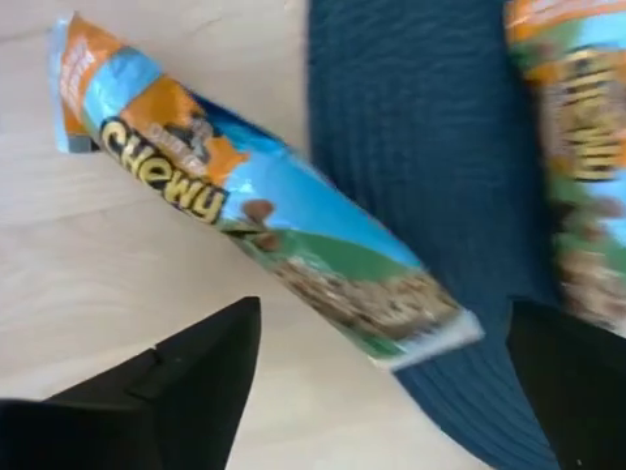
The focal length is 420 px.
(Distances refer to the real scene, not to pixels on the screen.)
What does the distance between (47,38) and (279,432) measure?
0.15m

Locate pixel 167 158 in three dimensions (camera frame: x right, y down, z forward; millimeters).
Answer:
(-36, -19, 105)

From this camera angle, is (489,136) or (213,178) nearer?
(213,178)

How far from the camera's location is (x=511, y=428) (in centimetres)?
17.4

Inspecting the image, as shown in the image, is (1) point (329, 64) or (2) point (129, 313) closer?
(1) point (329, 64)

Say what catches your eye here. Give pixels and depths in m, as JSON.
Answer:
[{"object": "bar", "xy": [262, 222], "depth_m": 0.109}]

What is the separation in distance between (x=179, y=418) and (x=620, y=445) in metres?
0.07

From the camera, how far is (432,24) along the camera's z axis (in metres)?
0.12

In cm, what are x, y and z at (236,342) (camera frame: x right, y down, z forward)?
(-1.6, 2.2, 8.8)

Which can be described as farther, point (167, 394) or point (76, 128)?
point (76, 128)

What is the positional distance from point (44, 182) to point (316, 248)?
0.09m

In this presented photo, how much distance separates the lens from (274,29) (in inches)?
4.71

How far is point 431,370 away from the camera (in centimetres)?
16.1

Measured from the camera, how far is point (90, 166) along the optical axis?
129 millimetres

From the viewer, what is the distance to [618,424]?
0.06m

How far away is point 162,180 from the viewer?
0.11m

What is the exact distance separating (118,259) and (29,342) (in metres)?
0.05

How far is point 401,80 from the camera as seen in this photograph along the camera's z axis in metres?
0.12
